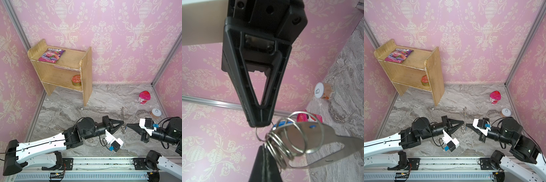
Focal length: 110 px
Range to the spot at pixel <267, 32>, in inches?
4.1
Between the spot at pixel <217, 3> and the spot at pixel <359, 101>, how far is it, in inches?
19.4
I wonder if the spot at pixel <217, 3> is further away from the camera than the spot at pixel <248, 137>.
no
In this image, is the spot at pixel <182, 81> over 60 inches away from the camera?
no
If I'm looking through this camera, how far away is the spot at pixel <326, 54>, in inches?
24.6
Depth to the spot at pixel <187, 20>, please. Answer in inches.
3.5
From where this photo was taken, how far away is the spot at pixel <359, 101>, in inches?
16.5
